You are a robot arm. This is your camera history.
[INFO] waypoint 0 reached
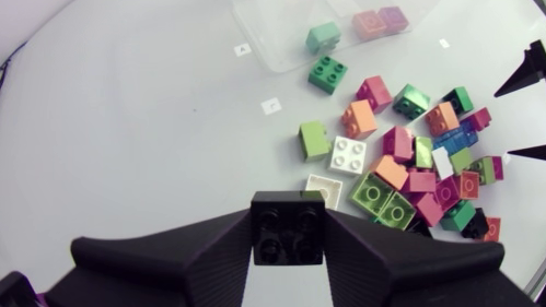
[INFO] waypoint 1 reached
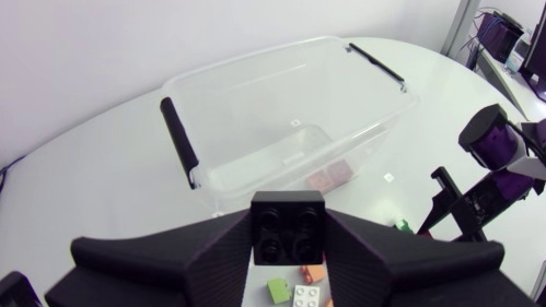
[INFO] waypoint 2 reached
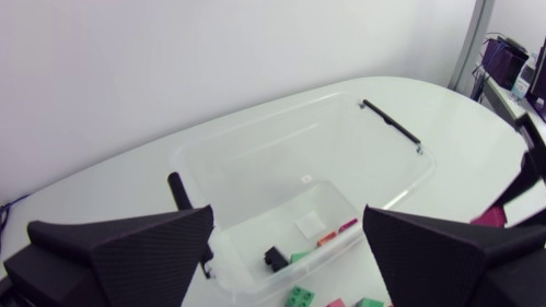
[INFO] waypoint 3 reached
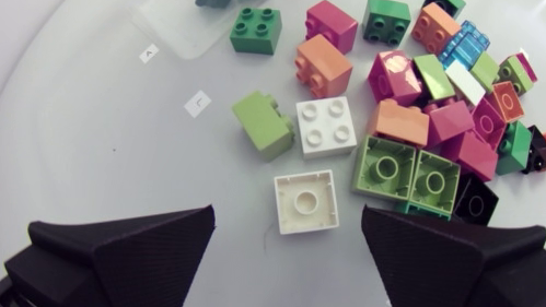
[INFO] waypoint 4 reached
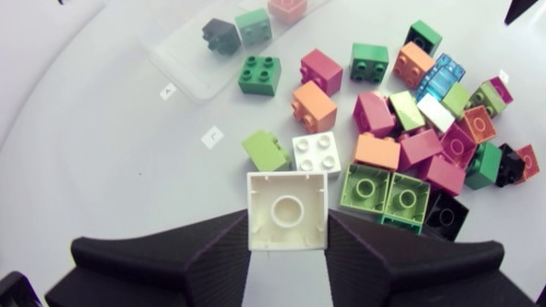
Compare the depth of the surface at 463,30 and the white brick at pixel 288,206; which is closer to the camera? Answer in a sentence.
I'd say the white brick at pixel 288,206.
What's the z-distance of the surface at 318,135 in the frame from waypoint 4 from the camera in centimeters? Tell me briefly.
About 18.3 centimetres from the camera.
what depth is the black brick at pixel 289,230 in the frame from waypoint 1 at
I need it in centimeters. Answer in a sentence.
It's 10.2 centimetres away.
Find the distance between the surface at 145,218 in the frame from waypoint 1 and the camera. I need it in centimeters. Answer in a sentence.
It's 35.1 centimetres away.
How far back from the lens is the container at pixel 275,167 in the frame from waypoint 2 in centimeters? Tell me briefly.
Roughly 37.2 centimetres from the viewpoint.
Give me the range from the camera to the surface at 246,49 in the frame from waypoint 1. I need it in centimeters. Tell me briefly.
Depth: 62.0 centimetres.
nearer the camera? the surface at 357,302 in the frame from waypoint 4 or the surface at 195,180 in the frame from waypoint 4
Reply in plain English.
The surface at 357,302 in the frame from waypoint 4, it seems.
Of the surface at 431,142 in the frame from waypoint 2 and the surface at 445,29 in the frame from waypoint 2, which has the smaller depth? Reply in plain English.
Looks like the surface at 431,142 in the frame from waypoint 2.
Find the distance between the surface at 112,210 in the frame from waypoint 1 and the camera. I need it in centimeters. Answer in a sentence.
It's 35.6 centimetres away.
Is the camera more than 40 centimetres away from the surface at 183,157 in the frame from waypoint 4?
no
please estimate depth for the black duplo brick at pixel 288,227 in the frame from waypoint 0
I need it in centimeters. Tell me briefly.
Around 10.0 centimetres.
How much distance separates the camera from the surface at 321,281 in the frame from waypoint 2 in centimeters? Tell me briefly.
33.1 centimetres or so.
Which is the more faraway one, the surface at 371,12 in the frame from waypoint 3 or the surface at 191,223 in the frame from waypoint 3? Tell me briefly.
The surface at 371,12 in the frame from waypoint 3.
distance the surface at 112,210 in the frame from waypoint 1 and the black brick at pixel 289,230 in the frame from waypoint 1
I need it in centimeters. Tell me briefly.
Approximately 38.7 centimetres.
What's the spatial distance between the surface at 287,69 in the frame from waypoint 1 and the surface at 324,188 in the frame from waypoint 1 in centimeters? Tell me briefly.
Approximately 18.5 centimetres.
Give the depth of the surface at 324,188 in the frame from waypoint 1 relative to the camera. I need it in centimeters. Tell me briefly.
35.4 centimetres from the camera.
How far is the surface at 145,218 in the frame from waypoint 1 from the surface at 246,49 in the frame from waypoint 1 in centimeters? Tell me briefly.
approx 48.6 centimetres
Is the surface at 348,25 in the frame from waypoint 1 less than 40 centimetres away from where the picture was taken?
no
